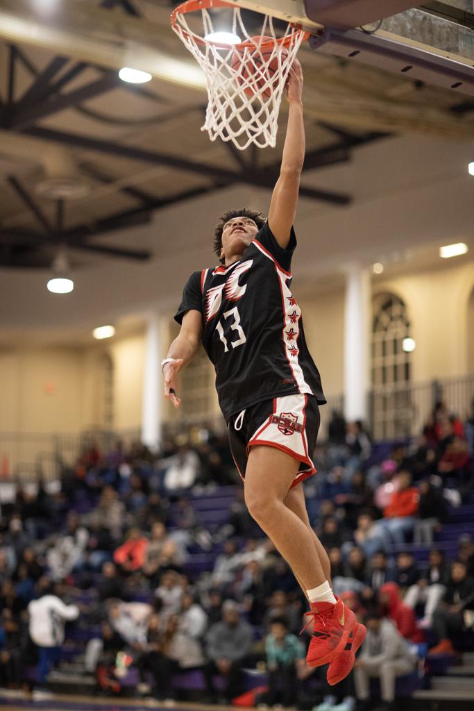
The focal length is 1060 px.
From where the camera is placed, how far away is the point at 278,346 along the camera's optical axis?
4.89 meters

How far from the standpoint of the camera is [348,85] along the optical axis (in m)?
15.8

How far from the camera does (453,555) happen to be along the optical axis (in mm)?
14883

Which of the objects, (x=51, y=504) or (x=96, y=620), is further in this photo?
(x=51, y=504)

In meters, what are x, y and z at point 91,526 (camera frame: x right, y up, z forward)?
(-2.81, -3.31, 20.59)

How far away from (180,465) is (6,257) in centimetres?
950

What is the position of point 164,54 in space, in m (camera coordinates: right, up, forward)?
(-0.93, 3.85, 13.62)

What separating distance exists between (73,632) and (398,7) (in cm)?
1435

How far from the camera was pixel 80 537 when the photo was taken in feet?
67.2

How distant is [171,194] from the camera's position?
1011 inches

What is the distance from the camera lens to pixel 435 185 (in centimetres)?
1992

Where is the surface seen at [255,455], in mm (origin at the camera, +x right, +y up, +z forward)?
(81, -449, 4797)

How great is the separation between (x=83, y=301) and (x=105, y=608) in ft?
42.3

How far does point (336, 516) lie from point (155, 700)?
3.71 meters

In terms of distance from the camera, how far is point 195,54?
19.6 feet

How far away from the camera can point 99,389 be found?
107ft

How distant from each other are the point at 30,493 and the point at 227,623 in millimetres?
13795

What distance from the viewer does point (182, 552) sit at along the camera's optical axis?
59.8 ft

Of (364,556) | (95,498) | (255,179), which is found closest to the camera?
(364,556)

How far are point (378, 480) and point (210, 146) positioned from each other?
8413 millimetres

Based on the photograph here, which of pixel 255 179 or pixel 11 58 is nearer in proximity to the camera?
pixel 11 58

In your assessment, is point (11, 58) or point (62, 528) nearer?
point (11, 58)

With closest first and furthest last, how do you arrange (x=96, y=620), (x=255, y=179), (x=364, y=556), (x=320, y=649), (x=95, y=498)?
(x=320, y=649) → (x=364, y=556) → (x=96, y=620) → (x=255, y=179) → (x=95, y=498)
